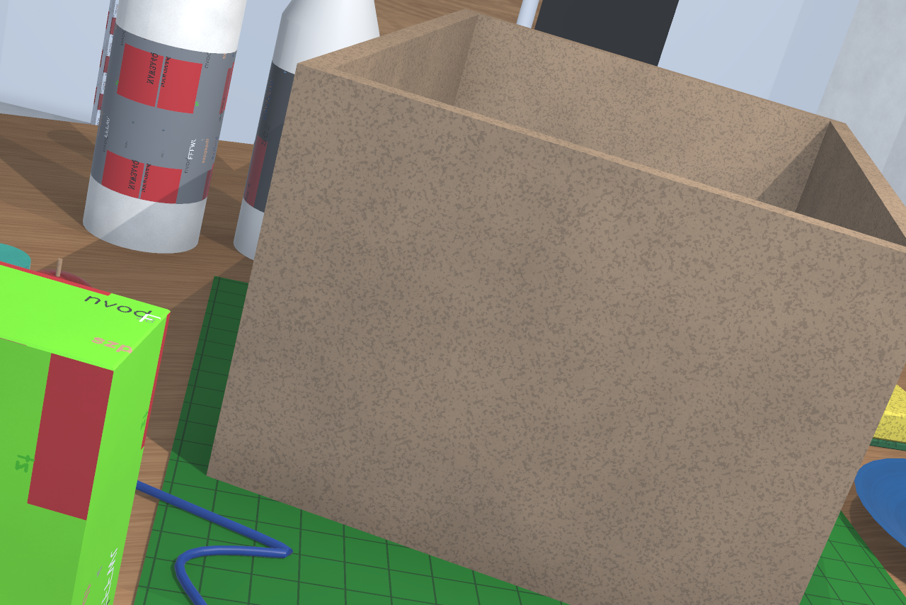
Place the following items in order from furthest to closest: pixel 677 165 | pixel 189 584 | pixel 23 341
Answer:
pixel 677 165, pixel 189 584, pixel 23 341

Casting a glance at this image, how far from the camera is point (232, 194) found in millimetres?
1060

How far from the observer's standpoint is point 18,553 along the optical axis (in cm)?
38.5

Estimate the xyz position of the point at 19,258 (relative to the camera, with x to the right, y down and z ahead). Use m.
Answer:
(-0.178, -0.018, 0.483)

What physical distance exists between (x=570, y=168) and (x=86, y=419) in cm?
25.0

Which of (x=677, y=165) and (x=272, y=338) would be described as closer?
(x=272, y=338)

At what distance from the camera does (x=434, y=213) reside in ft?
1.788

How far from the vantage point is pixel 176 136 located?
85.1cm

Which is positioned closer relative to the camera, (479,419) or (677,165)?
(479,419)

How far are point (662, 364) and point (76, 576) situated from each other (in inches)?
10.94

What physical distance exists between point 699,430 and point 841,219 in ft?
0.728

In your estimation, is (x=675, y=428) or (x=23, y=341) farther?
(x=675, y=428)

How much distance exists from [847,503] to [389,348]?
392 millimetres

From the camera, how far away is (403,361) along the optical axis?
57.0 cm

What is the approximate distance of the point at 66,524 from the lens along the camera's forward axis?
1.246 feet

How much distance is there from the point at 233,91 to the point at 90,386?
3.116m

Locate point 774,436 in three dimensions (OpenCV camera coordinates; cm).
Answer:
(14.8, 6.2, 54.4)

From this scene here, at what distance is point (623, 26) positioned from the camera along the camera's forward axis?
93.88 inches

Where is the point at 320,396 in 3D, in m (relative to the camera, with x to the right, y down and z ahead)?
(-0.066, 0.047, 0.585)

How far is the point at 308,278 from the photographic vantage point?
1.862ft

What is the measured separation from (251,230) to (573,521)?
435 millimetres

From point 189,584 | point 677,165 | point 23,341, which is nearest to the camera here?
point 23,341

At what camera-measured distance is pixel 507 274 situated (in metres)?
0.546
